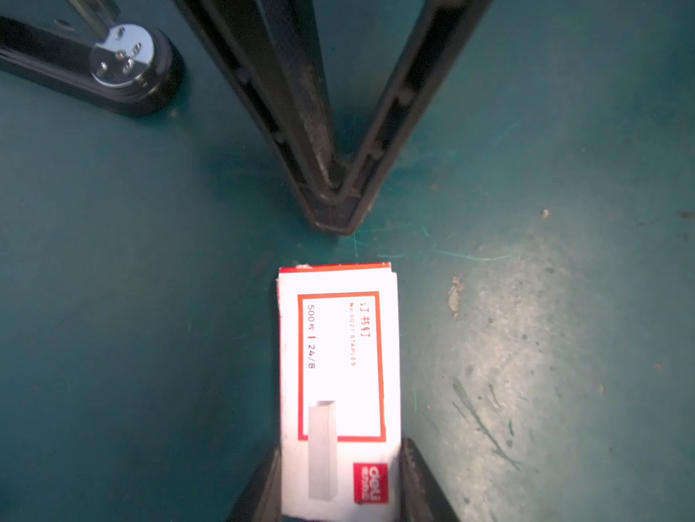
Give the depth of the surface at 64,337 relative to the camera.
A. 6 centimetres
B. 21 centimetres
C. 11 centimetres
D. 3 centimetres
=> C
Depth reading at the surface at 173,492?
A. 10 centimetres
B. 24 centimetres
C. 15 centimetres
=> A
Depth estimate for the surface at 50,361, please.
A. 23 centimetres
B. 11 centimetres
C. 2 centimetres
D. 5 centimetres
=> B
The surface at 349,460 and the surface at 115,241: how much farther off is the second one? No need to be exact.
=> 4 centimetres.
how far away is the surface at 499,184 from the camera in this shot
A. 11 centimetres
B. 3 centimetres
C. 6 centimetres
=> A
